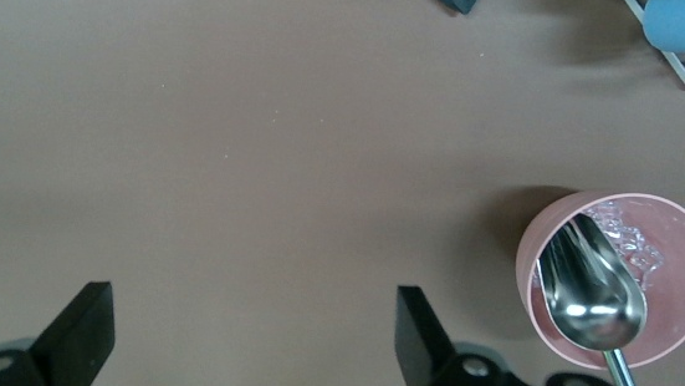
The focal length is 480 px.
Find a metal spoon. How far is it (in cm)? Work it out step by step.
Pixel: (594, 299)
Opposite edges: (573, 342), (643, 295)
Apparent span = √((643 - 573)² + (342 - 295)²) = 84 px
Real span ≈ 8.8 cm
Depth = focal length · real span / apparent span = 480 · 8.8 / 84 = 50.3 cm
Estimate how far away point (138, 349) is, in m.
0.60
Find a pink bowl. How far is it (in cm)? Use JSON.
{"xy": [655, 216], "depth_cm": 53.1}
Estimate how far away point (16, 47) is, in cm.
53.4
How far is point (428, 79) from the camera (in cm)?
54.6
